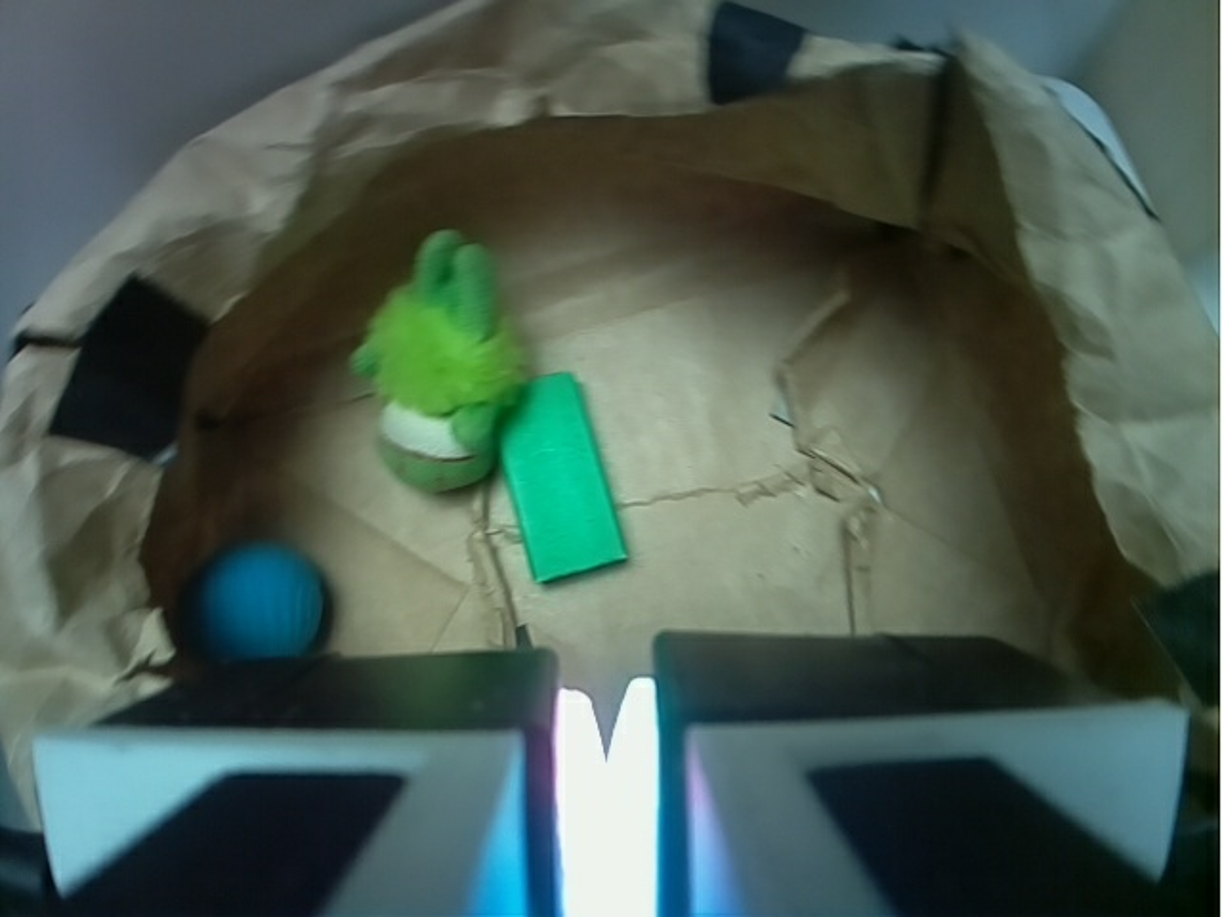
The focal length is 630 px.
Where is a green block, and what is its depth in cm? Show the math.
Pixel: (548, 449)
Edges: (529, 382), (581, 570)
Apparent size = √((581 − 529)² + (570 − 382)²) = 195 px
Actual size ≈ 6.0 cm
Depth = focal length × actual size / apparent size = 630 × 6.0 / 195 = 19.4 cm
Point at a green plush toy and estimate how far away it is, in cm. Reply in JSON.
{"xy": [440, 354], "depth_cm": 16.6}
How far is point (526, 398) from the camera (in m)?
0.196
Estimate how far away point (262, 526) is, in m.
0.207
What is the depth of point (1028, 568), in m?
0.183
